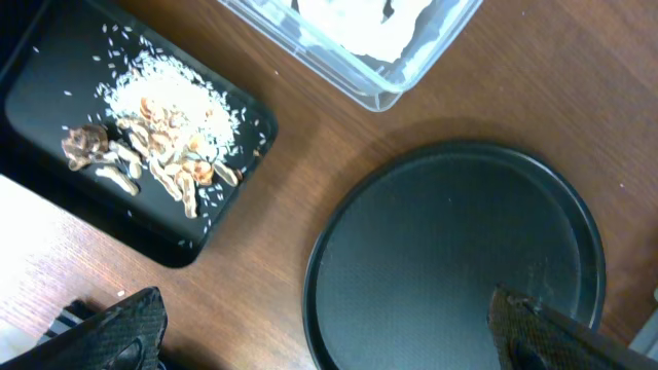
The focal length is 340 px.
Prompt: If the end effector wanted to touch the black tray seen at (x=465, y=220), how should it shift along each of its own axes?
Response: right: 0.159 m, down: 0.137 m and forward: 0.264 m

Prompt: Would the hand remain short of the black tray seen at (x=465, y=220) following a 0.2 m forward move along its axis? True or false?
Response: true

